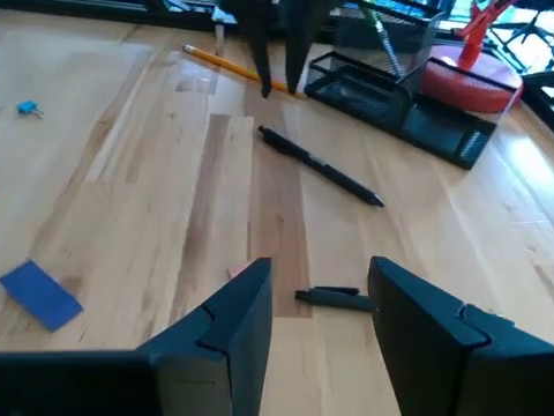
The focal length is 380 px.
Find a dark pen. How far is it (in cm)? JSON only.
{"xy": [275, 140], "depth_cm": 35.8}
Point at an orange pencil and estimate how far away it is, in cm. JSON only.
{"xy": [189, 50], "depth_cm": 48.1}
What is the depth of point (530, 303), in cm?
26.5
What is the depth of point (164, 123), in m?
0.36
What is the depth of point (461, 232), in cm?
30.9
